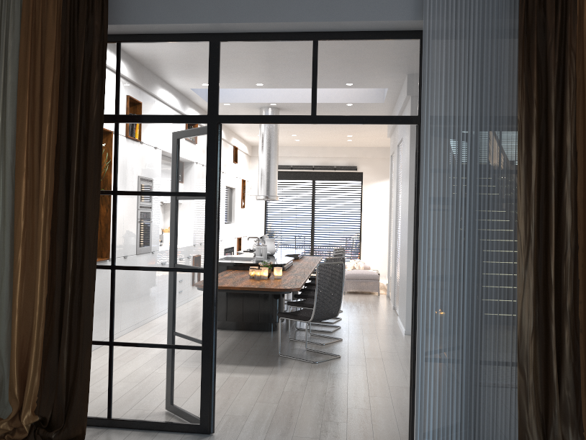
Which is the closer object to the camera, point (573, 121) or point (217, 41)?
point (573, 121)

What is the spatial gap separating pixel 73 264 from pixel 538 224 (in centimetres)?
284

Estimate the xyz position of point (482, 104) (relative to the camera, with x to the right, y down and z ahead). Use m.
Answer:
(1.14, -0.70, 3.87)

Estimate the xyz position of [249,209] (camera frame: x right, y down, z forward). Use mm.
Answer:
(-1161, -268, 16942)

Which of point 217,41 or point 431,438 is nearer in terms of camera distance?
point 431,438

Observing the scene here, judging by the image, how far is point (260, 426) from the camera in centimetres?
448

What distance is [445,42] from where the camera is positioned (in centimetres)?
391

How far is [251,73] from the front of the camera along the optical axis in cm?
426

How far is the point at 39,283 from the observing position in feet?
13.2

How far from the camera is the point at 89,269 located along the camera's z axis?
3948mm

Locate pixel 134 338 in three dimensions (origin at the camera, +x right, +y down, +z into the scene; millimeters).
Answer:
(-1087, 813, 4336)

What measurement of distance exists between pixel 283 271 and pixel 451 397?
4.36 m

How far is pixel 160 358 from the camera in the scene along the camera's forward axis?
4.32 metres

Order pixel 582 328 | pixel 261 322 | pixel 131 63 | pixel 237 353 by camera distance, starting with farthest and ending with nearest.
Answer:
pixel 261 322, pixel 237 353, pixel 131 63, pixel 582 328

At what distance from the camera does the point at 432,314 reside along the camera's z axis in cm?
391

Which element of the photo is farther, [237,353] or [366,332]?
[366,332]

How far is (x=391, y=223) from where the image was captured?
1186cm

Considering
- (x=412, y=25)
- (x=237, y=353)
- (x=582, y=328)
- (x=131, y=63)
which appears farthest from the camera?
(x=237, y=353)

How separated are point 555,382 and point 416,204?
1319 mm

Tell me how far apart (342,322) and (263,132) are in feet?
12.0

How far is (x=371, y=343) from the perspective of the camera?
25.1ft

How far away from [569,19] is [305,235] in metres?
13.4

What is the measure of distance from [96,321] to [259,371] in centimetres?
215
